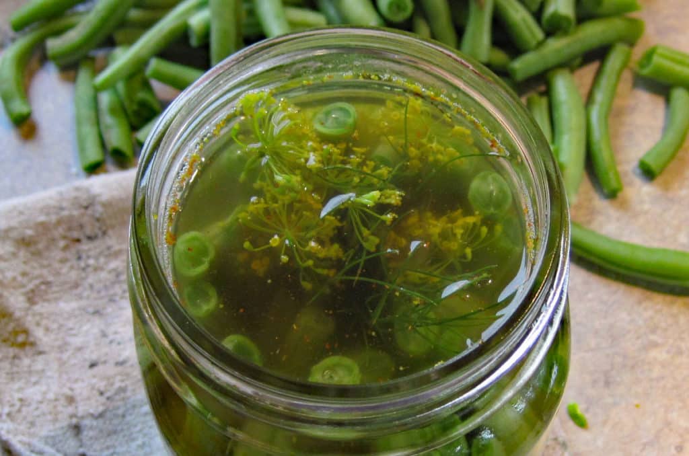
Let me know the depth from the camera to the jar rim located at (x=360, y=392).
That's 7.6 in.

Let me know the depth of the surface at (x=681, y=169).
That's 13.4 in.

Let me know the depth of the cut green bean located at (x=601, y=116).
That's 13.5 in.

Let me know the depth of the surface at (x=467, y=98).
That's 9.7 in.

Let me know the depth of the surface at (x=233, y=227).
That's 8.9 in.

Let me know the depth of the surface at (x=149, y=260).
That's 8.2 in.

